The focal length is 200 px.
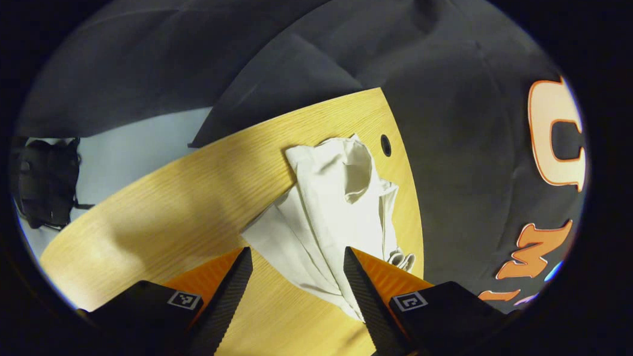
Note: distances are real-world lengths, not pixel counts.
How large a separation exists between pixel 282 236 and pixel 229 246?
0.057m

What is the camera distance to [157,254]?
0.106m

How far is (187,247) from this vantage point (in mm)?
127

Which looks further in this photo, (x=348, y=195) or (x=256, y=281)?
(x=348, y=195)

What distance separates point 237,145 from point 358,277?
0.167 meters

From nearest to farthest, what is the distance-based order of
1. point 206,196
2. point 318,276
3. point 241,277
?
1. point 241,277
2. point 206,196
3. point 318,276

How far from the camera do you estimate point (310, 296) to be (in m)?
0.206

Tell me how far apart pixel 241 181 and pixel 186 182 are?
0.180 ft

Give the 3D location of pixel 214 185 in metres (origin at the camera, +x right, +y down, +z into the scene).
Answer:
(-0.091, 0.008, 0.155)

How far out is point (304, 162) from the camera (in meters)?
0.223

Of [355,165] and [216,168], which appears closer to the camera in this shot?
[216,168]

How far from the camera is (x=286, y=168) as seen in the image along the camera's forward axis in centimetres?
21.6

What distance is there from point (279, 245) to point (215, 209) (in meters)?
0.077

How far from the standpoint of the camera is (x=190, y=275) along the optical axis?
0.082 metres

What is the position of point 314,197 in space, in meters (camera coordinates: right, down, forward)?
(-0.001, 0.026, 0.218)

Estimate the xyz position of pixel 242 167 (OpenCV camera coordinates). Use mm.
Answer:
(-72, -12, 178)

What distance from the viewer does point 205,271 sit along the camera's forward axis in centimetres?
9.1

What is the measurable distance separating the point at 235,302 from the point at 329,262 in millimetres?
144

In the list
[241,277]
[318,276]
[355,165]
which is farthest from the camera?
[355,165]

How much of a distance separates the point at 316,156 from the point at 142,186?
0.197 m

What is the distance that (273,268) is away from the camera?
17.9 centimetres

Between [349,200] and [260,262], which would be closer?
[260,262]

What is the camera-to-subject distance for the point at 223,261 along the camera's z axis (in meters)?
0.108
